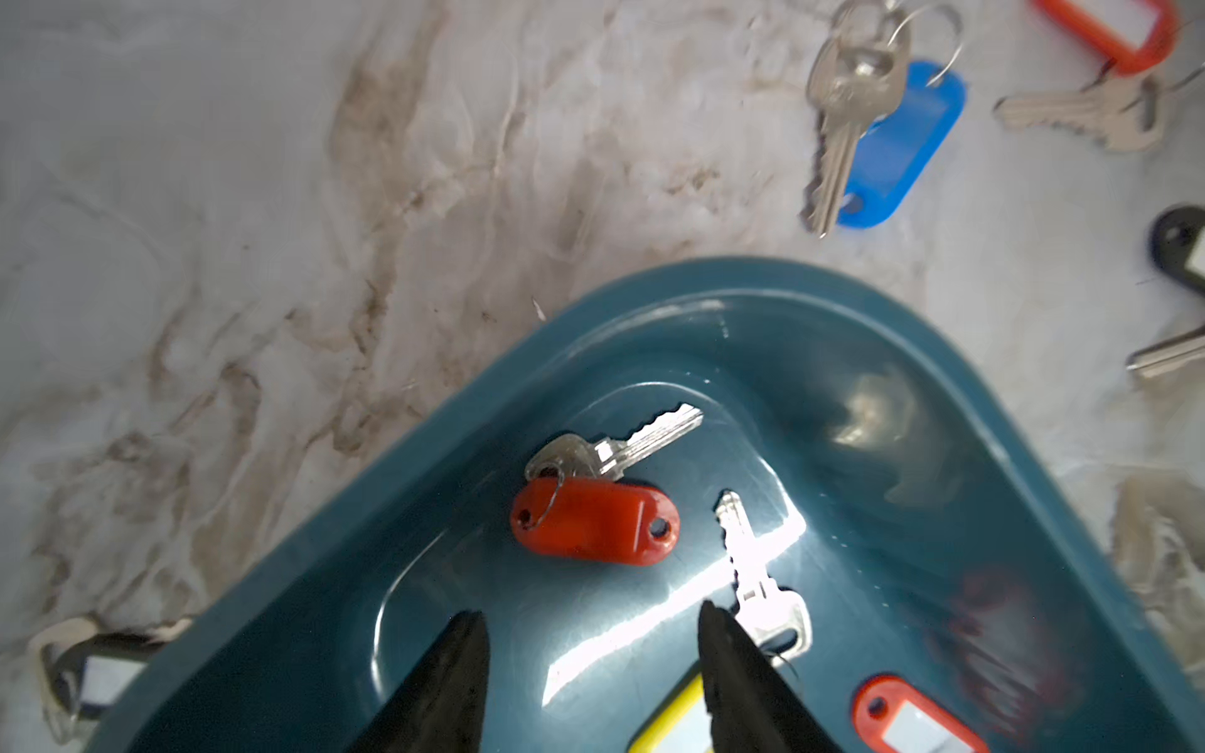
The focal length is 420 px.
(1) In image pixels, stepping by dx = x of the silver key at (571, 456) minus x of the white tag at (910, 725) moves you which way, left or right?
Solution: left
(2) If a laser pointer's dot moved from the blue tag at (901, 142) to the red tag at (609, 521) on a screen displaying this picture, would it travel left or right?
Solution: left
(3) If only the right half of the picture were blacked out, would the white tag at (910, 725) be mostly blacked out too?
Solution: yes
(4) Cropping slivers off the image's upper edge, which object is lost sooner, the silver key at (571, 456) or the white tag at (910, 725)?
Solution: the silver key
